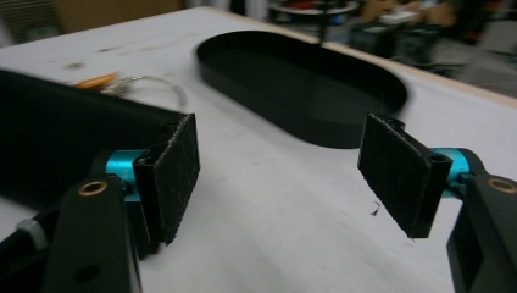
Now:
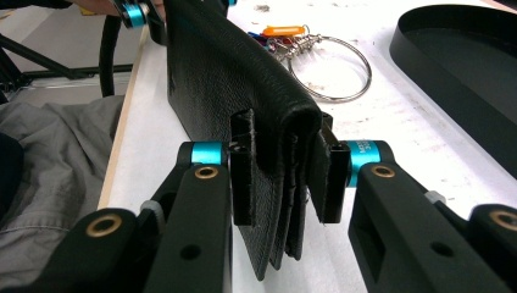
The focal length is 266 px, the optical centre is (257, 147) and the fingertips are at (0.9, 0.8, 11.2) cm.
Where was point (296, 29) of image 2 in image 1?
[108, 77]
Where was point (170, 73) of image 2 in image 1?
out of view
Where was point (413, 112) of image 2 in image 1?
[221, 115]
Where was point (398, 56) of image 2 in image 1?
[207, 77]
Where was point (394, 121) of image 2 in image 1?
[207, 126]
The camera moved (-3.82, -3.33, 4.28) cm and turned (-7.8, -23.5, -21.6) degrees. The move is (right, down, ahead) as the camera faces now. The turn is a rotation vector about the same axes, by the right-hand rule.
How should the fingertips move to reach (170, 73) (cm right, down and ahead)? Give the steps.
In image 1: out of view, so can't triangulate
Depth ≈ 21.7 cm
Right of the camera = (x - centre x) · depth / focal length = (170 - 257) · 21.7 / 266 = -7.1 cm
Down from the camera = (y - centre y) · depth / focal length = (73 - 147) · 21.7 / 266 = -6.0 cm
Offset = (right, down, depth) - fingertips = (-7.1, -6.0, 21.7) - (0.9, 0.8, 11.2) = (-8.0, -6.8, 10.5) cm
If I closed now, would that point be between the fingertips? no
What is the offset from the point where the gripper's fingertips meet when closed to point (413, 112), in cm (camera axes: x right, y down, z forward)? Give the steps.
In image 1: (221, 115)
Lens distortion: small
With the camera's turn undone = (221, 115) rotated by (7.8, 23.5, 21.6) degrees = (353, 85)
Parallax in x = 353 - 413 = -60 px
Pixels from centre = 353 - 257 = 96 px
Depth = (focal length · move right - pixels from centre · move ahead) / parallax = (266 · (-3.82) - 96 · 4.28) / (-60) = (-1016.12 - 410.88) / (-60) = -1427 / (-60) = 23.8 cm
Right of the camera = (x - centre x) · depth / focal length = (413 - 257) · 23.8 / 266 = 14.0 cm
Down from the camera = (y - centre y) · depth / focal length = (112 - 147) · 23.8 / 266 = -3.1 cm
Offset = (right, down, depth) - fingertips = (14.0, -3.1, 23.8) - (0.9, 0.8, 11.2) = (13.1, -3.9, 12.6) cm
If I closed now, would that point be between the fingertips? no
